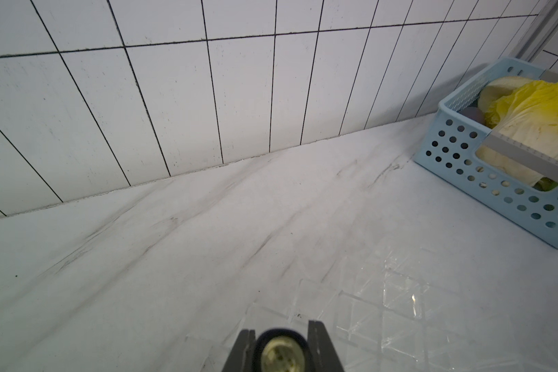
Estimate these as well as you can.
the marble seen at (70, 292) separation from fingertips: 20.7 cm
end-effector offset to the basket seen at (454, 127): Right: 22.5 cm, up: 4.2 cm, forward: 22.9 cm
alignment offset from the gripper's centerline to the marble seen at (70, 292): Left: 17.5 cm, down: 6.7 cm
